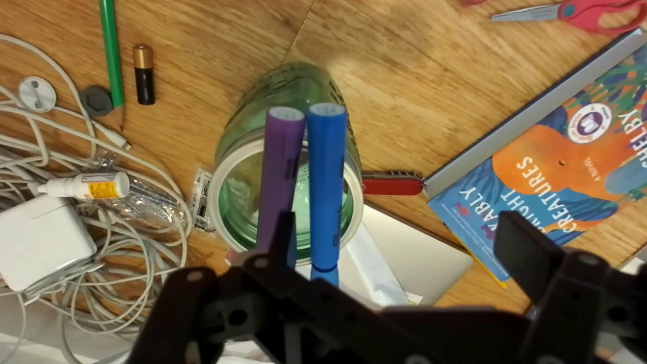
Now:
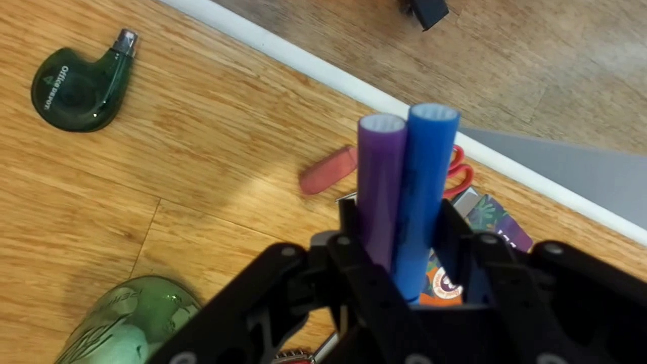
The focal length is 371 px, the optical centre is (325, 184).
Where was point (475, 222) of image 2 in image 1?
[641, 61]
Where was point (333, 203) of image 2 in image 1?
[485, 23]
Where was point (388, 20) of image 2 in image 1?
out of view
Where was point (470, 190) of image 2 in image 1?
[638, 31]
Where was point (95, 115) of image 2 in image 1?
out of view
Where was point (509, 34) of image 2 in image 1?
out of view
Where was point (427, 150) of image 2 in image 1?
moved
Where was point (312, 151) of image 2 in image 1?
out of view
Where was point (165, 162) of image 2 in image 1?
out of view
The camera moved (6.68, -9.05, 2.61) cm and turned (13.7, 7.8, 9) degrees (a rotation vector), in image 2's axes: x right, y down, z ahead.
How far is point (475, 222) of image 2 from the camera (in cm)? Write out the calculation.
Same point in image 1: (641, 61)
Lens distortion: small
Without the rotation = (641, 61) rotated by (-13.7, -7.8, -9) degrees = (535, 124)
Disparity in y = 124 - 222 = -98 px
Pixels from centre = 124 - 184 = -60 px
Depth = (focal length * move down - pixels from centre * move ahead) / disparity = (371 * (-9.05) - (-60) * 2.61) / (-98) = (-3357.55 - (-156.6)) / (-98) = -3200.95 / (-98) = 32.7 cm
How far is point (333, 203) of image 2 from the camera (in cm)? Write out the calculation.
Same point in image 1: (485, 23)
Lens distortion: small
Without the rotation = (485, 23) rotated by (-13.7, -7.8, -9) degrees = (402, 108)
Disparity in y = 108 - 203 = -95 px
Pixels from centre = 108 - 184 = -76 px
Depth = (focal length * move down - pixels from centre * move ahead) / disparity = (371 * (-9.05) - (-76) * 2.61) / (-95) = (-3357.55 - (-198.36)) / (-95) = -3159.19 / (-95) = 33.3 cm
